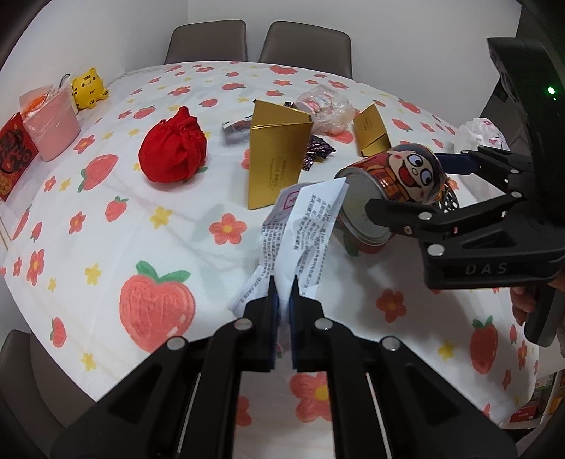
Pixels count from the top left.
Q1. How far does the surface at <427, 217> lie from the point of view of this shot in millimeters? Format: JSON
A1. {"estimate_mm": 90}

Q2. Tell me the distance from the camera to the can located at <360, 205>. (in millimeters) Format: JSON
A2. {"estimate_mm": 144}

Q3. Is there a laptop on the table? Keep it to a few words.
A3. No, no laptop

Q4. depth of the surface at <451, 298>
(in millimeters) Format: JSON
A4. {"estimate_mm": 185}

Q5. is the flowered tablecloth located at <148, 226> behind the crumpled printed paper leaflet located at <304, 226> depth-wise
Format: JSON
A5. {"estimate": true}

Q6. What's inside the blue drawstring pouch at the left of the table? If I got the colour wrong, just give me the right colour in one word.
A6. Red

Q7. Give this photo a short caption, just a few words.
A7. Gripper over a cluttered strawberry-print table

